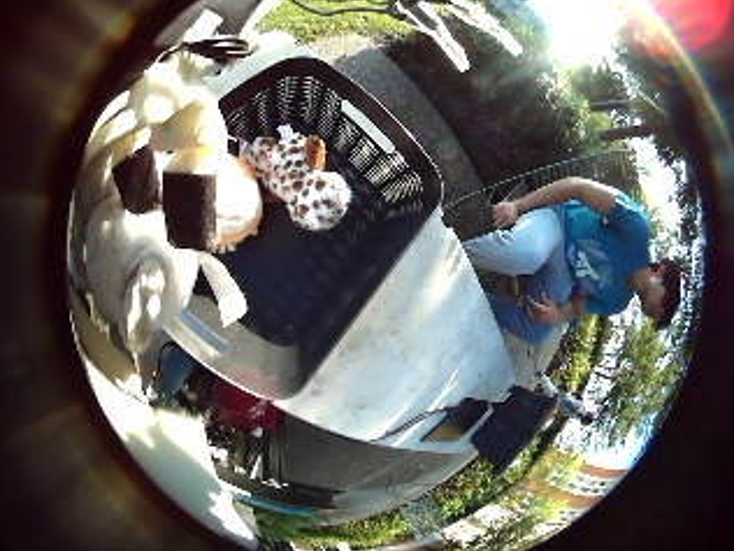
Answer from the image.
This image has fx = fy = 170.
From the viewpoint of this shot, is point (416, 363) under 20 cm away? No
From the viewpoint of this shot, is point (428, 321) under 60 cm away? Yes
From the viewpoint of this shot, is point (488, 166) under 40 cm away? No
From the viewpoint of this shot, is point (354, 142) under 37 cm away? Yes
